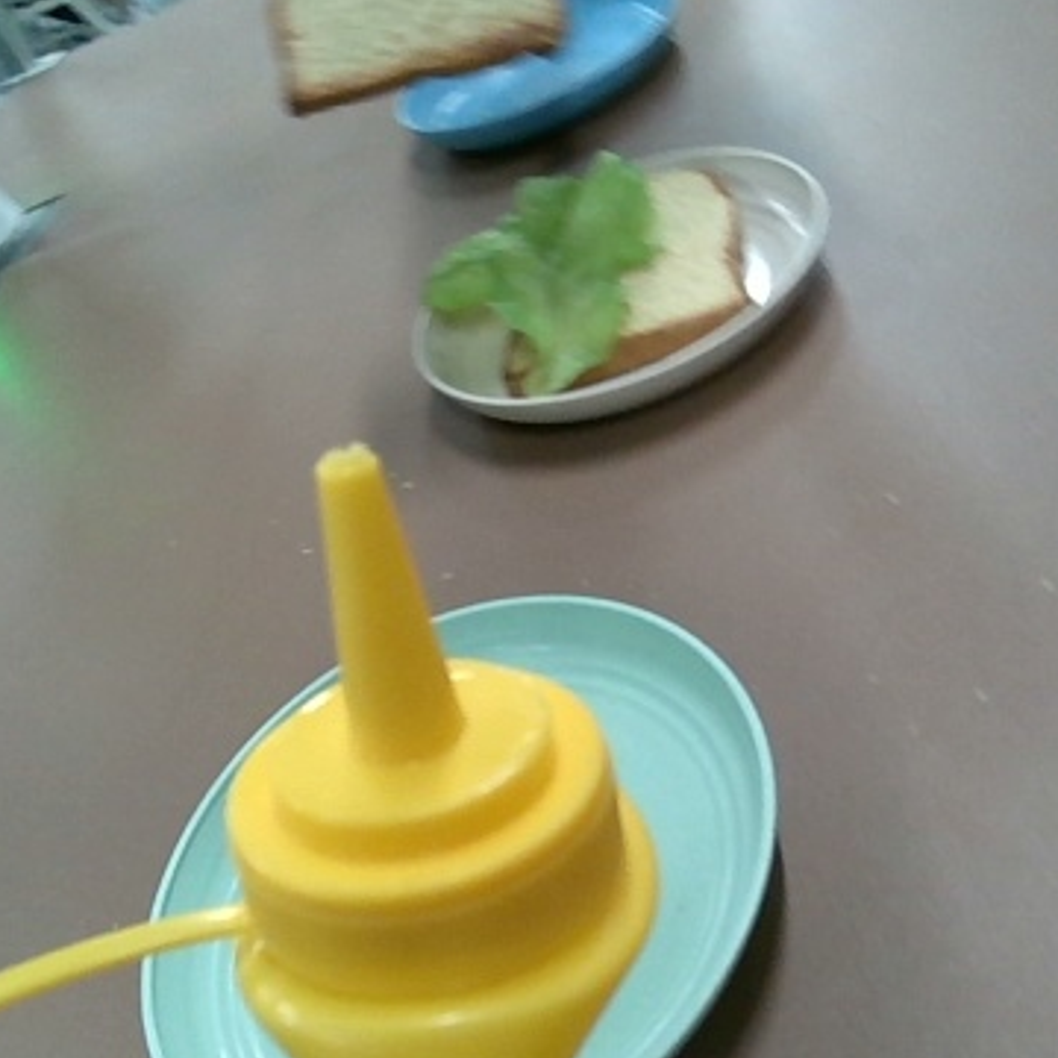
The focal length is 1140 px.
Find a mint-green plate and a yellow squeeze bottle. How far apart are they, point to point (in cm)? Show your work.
Mint-green plate: pixel (674, 709), depth: about 35.1 cm
Yellow squeeze bottle: pixel (445, 865), depth: about 10.3 cm
Offset in the image plane: about 4.2 cm
Depth offset = 35.1 - 10.3 = 24.8 cm
Distance = sqrt(offset in the image plane^2 + depth offset^2) = sqrt(4.2^2 + 24.8^2) = 25.2 cm
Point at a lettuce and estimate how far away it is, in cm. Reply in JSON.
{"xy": [551, 263], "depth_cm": 52.1}
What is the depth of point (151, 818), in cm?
42.4
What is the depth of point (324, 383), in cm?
60.8
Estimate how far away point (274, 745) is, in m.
0.117
